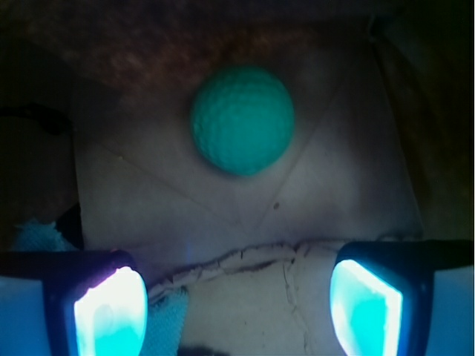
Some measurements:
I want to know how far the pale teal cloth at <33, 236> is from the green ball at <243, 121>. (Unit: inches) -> ~3.7 inches.
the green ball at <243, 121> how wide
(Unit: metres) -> ~0.041 metres.
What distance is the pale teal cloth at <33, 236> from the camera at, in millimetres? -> ~93 millimetres.
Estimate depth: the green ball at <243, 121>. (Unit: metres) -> ~0.088 metres.
